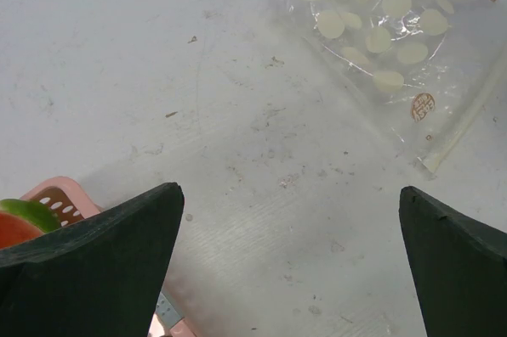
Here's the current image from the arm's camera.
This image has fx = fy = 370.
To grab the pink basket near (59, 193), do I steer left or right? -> left
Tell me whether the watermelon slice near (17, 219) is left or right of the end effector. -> left
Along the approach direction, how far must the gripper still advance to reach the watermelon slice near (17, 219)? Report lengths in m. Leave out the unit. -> 0.035
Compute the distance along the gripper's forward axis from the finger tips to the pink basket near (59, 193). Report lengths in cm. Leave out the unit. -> 6.7
